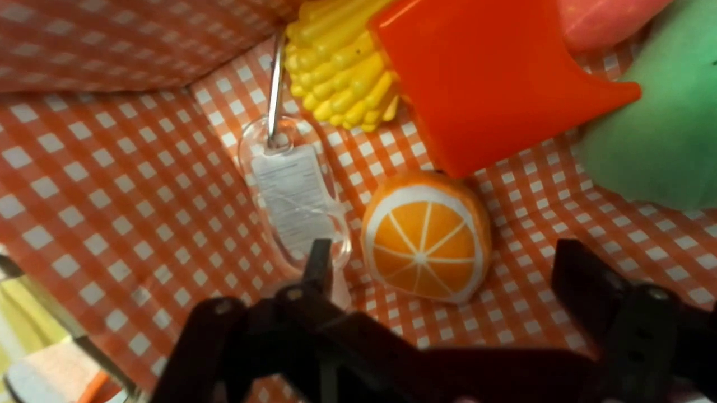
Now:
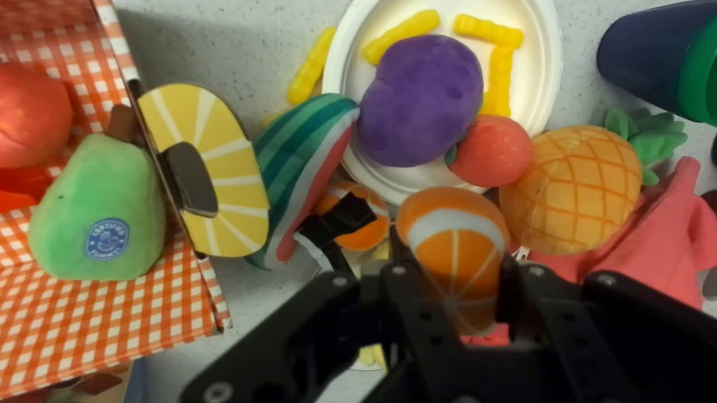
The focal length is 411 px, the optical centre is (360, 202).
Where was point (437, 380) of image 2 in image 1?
on the gripper
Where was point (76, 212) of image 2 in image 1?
out of view
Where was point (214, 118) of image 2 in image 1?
out of view
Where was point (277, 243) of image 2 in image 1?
out of view
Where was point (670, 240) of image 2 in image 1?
out of view
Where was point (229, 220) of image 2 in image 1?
out of view
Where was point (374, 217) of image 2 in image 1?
out of view
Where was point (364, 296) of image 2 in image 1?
on the gripper
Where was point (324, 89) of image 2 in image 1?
out of view
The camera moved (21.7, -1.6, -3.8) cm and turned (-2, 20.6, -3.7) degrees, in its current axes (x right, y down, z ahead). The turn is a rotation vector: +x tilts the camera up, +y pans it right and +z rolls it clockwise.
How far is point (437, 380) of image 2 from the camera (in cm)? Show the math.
Same point in image 1: it moves with the camera, so can't triangulate
Depth by eye: about 7.5 cm
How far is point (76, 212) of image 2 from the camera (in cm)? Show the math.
Same point in image 1: out of view, so can't triangulate
Depth by eye: about 20.5 cm
